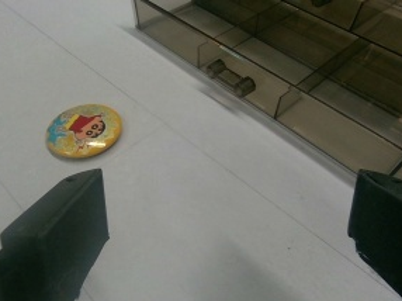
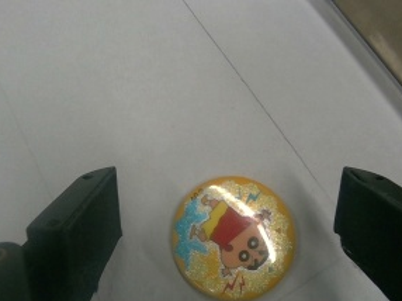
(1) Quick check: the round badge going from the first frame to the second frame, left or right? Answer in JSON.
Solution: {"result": "right"}
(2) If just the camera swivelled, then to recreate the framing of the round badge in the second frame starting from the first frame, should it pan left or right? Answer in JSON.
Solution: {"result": "left"}
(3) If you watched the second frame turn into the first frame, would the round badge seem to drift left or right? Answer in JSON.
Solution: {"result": "left"}
